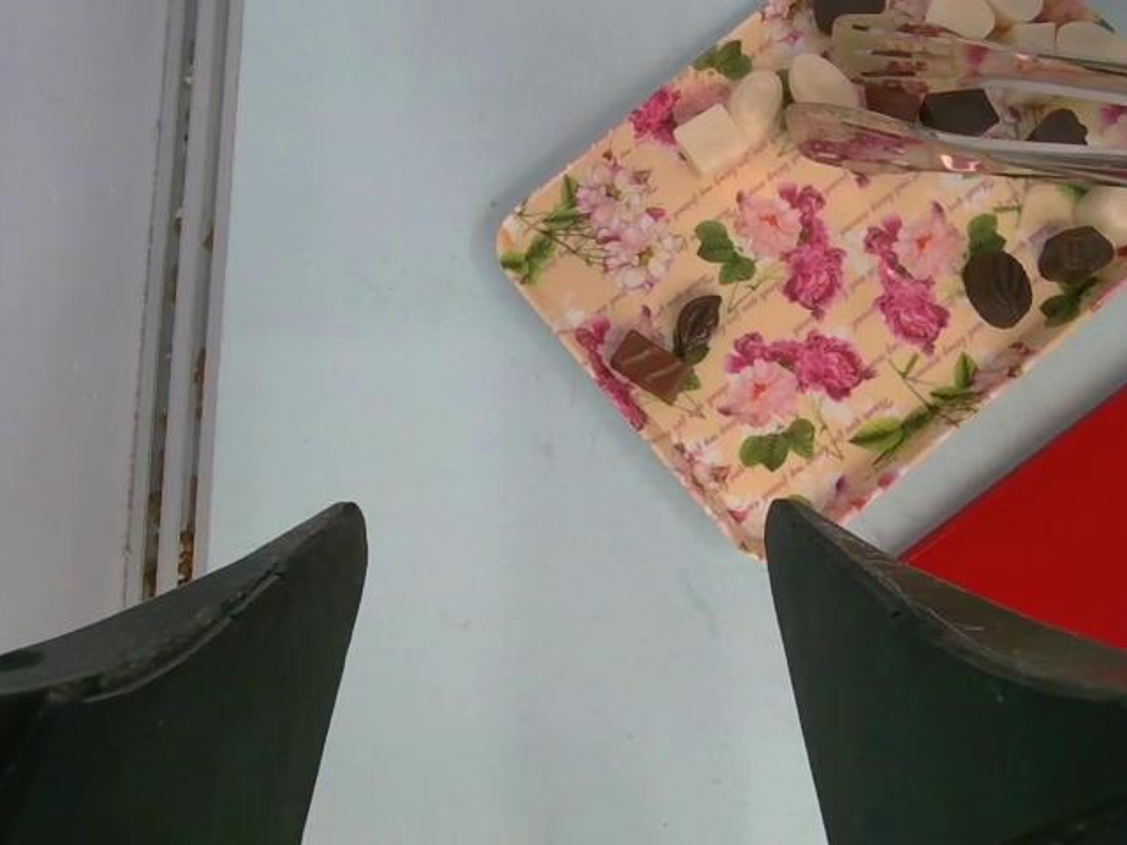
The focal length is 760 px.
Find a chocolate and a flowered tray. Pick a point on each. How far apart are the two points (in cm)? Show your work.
Chocolate: pixel (997, 286), depth ≈ 34.3 cm
Flowered tray: pixel (853, 360), depth ≈ 35.8 cm
Difference across the image ≈ 6.9 cm
Depth difference = 35.8 - 34.3 = 1.5 cm
Total distance = sqrt(difference across the image^2 + depth difference^2) = sqrt(6.9^2 + 1.5^2) = 7.1 cm
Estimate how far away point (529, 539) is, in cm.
36.3
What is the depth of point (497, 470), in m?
0.369
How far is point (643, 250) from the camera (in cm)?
37.3
